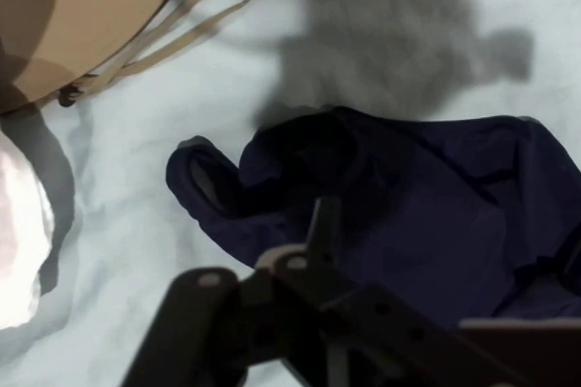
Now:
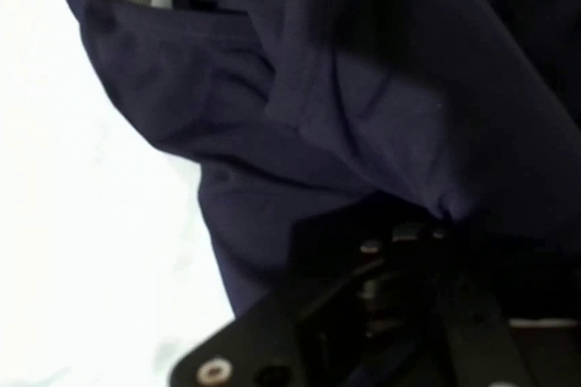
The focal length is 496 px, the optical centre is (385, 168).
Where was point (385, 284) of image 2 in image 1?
on the gripper
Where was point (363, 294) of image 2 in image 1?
on the gripper
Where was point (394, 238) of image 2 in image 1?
on the gripper
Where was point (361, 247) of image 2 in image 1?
on the gripper
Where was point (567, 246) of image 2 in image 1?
on the gripper
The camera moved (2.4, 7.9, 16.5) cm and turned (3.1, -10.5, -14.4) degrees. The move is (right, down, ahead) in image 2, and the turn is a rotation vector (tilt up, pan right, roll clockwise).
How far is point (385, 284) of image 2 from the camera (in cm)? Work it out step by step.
Match in image 1: it moves with the camera, so can't triangulate
Estimated depth ≈ 9.9 cm
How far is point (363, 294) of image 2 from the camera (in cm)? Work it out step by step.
Match in image 1: it moves with the camera, so can't triangulate
Estimated depth ≈ 11.8 cm
